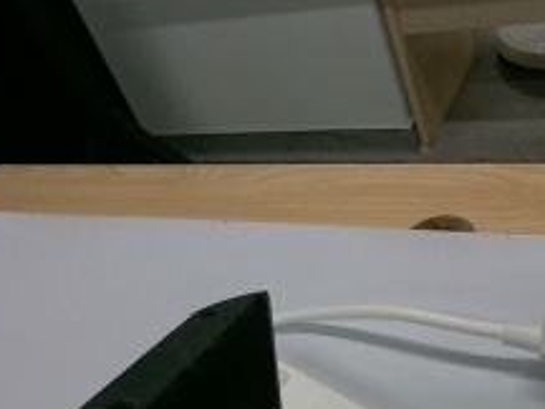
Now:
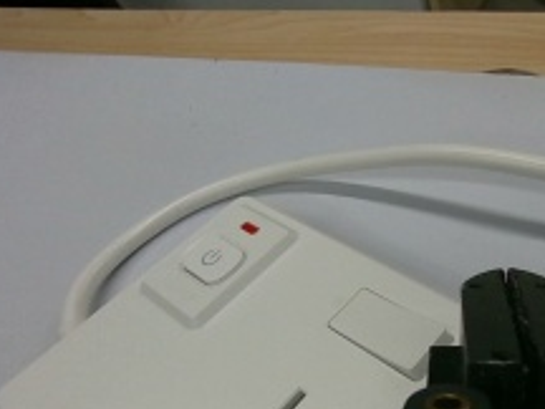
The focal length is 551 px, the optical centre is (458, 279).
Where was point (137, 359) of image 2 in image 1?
out of view
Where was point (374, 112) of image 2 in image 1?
[343, 265]
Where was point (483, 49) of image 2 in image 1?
[428, 198]
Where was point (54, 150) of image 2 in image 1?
[109, 302]
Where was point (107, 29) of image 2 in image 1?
[136, 184]
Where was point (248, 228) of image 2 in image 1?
hidden
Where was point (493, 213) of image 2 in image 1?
[423, 345]
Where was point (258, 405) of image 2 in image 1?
out of view
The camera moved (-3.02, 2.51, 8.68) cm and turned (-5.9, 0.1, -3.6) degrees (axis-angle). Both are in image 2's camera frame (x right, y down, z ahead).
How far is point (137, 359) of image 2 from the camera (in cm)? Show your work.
Same point in image 1: out of view, so can't triangulate
Depth ~ 13.5 cm
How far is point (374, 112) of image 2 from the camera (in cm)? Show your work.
Same point in image 1: (343, 265)
Lens distortion: small
Corrected for the turn = (343, 265) rotated by (5.9, -0.1, 3.6) degrees = (344, 201)
Shift in y = 201 - 112 = 89 px
Pixels from centre = 201 - 279 = -78 px
Depth = (focal length * move down - pixels from centre * move ahead) / shift = (551 * 2.51 - (-78) * 8.68) / 89 = (1383.01 - (-677.04)) / 89 = 2060.05 / 89 = 23.1 cm
